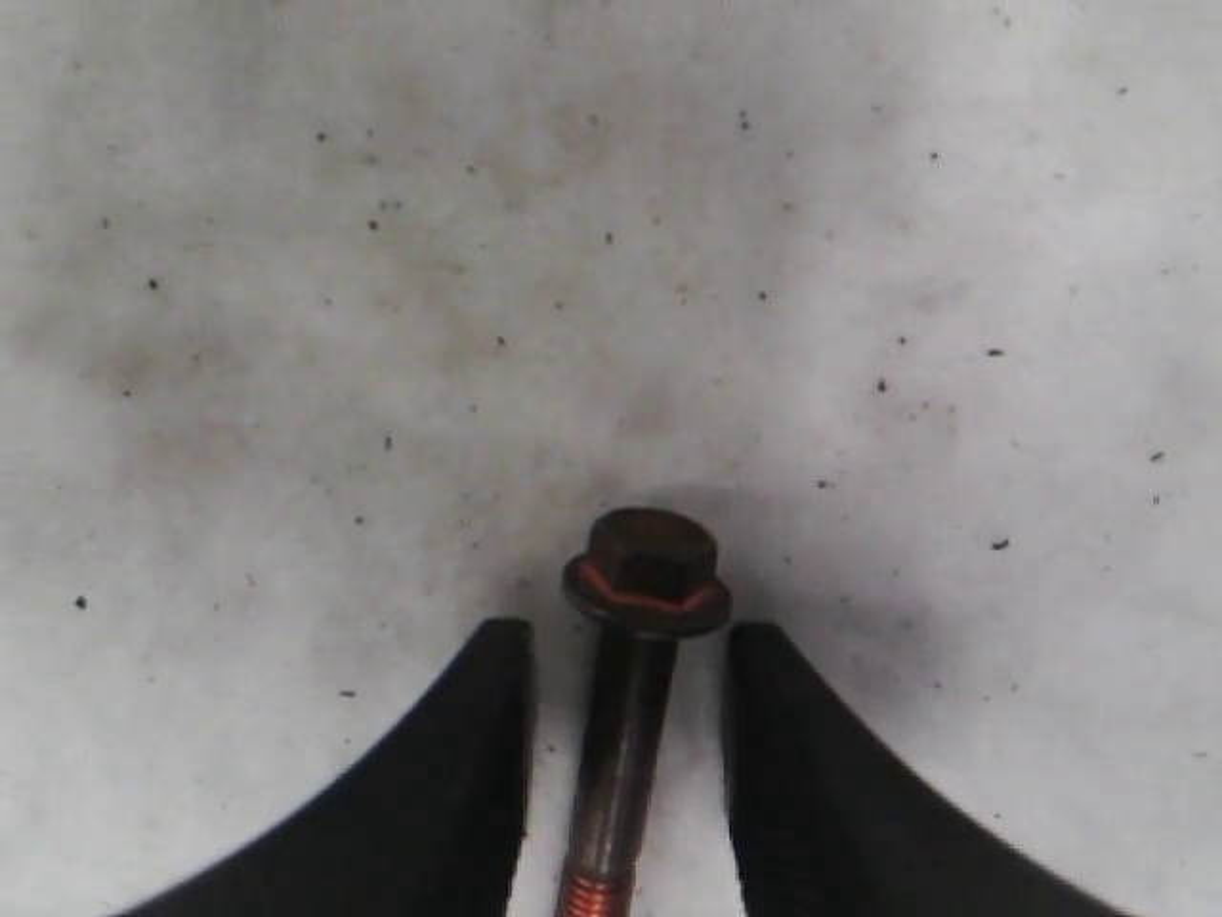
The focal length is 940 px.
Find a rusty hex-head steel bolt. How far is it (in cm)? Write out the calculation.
Pixel: (629, 747)
Edge pixels: (641, 849), (649, 509)
Span in pixels = √((649 - 641)² + (849 - 509)²) = 340 px
Actual span ≈ 4.5 cm
Depth = focal length × actual span / span in pixels = 940 × 4.5 / 340 = 12.4 cm
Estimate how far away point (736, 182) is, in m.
0.12
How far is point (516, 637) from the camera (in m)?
0.11
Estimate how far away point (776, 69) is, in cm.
11.2
